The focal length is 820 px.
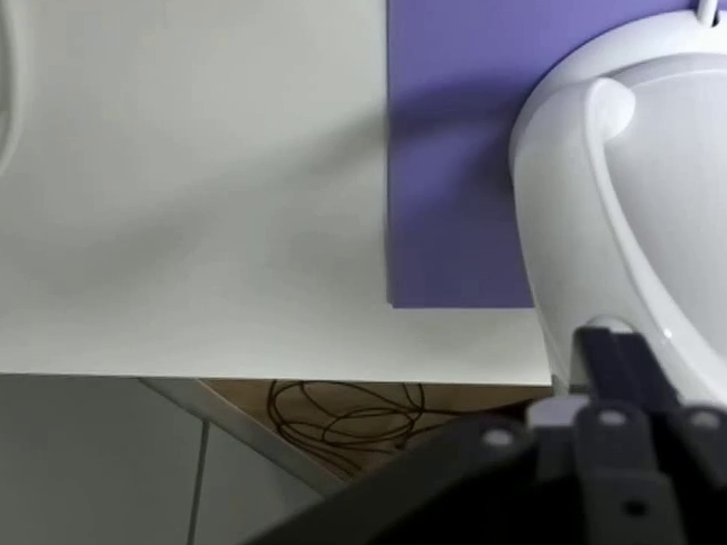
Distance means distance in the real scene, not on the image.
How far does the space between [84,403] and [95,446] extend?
82mm

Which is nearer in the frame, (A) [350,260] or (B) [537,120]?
(B) [537,120]

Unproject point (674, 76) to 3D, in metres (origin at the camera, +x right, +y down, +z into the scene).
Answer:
(0.112, -0.071, 0.288)

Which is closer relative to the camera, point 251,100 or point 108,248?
point 251,100

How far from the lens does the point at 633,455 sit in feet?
0.369

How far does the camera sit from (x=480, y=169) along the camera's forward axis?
1.223 ft

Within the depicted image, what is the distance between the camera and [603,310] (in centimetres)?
22.4

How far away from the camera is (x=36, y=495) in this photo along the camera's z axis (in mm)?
1383

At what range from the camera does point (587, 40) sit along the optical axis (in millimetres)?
317

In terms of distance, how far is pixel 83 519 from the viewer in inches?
57.23

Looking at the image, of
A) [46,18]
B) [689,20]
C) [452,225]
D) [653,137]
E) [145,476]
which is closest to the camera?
[653,137]

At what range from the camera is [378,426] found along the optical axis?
6.739 feet

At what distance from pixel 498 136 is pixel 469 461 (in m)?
0.263

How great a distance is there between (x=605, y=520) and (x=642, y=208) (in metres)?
0.179

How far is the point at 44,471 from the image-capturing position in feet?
4.634

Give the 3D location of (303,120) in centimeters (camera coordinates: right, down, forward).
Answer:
(-2.4, -6.4, 35.5)

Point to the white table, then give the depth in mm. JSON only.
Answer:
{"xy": [214, 20], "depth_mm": 318}

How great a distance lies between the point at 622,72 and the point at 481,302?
176 millimetres
